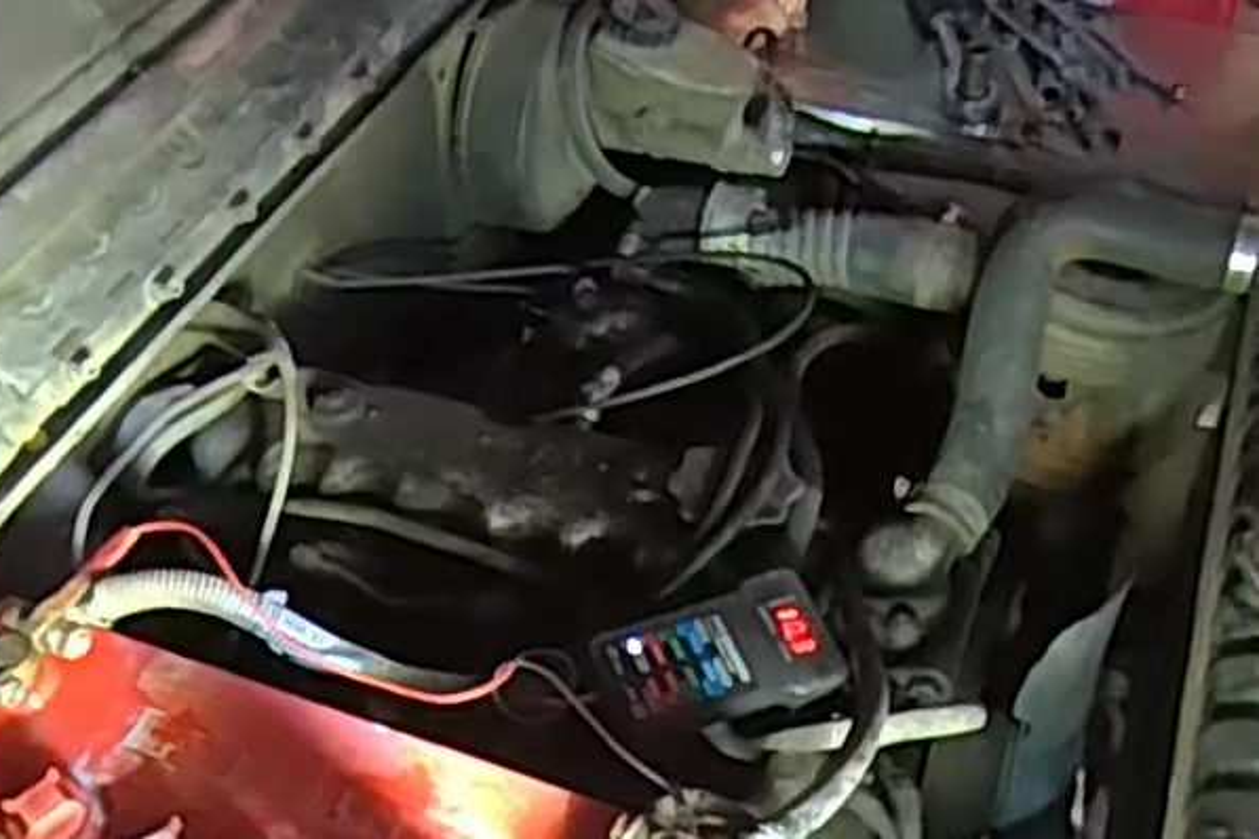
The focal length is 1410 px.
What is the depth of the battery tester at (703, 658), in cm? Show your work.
Opposite edges: (602, 697), (821, 615)
True span ≈ 11.9 cm
Span in the image = √((821 − 602)² + (697 − 615)²) = 234 px
Distance from the camera = focal length × true span ÷ span in the image = 1410 × 11.9 ÷ 234 = 71.7 cm
